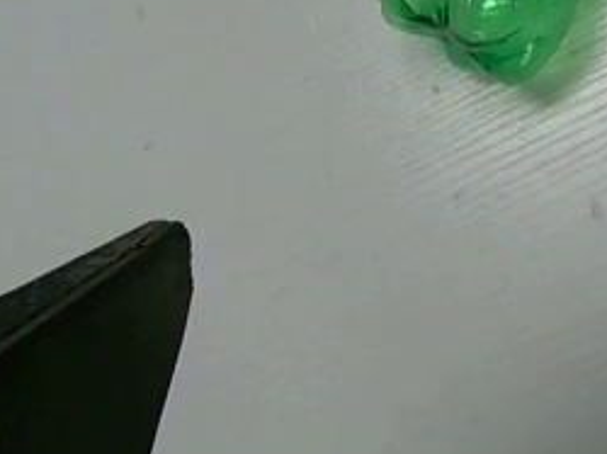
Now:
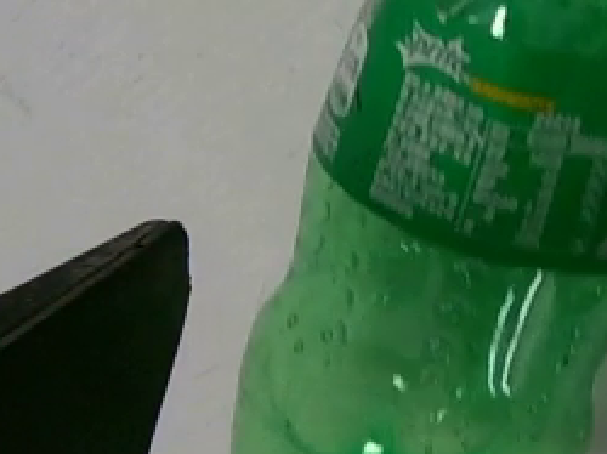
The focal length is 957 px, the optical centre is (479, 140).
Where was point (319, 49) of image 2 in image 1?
out of view
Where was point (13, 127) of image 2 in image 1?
out of view
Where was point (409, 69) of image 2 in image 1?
out of view
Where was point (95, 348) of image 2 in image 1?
on the gripper
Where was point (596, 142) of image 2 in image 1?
out of view
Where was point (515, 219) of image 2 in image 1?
out of view
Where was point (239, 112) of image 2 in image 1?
out of view
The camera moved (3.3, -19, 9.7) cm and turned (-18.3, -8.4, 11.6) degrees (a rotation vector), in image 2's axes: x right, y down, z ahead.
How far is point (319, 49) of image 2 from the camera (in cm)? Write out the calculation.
Same point in image 1: out of view, so can't triangulate
Depth by eye ≈ 19.7 cm
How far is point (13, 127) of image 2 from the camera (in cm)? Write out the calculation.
Same point in image 1: out of view, so can't triangulate
Depth by eye ≈ 23.5 cm
